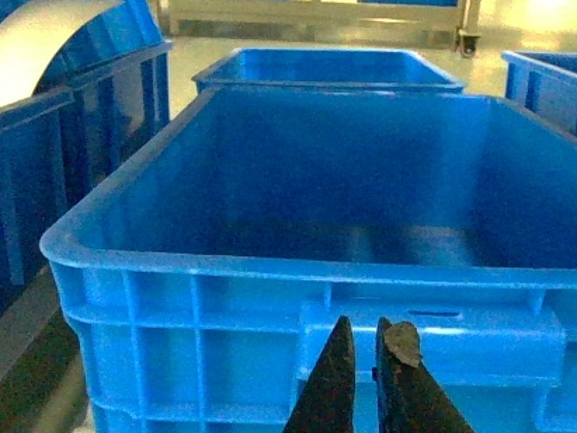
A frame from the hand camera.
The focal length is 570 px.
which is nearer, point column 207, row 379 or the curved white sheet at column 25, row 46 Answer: Checking point column 207, row 379 against the curved white sheet at column 25, row 46, the one with less depth is point column 207, row 379.
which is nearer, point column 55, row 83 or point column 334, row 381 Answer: Checking point column 55, row 83 against point column 334, row 381, the one with less depth is point column 334, row 381.
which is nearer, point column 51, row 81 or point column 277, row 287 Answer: Checking point column 51, row 81 against point column 277, row 287, the one with less depth is point column 277, row 287.
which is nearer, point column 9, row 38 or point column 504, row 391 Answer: Checking point column 9, row 38 against point column 504, row 391, the one with less depth is point column 504, row 391.
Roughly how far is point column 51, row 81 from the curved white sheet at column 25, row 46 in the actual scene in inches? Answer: The curved white sheet at column 25, row 46 lies at a distance from point column 51, row 81 of about 2.0 inches.
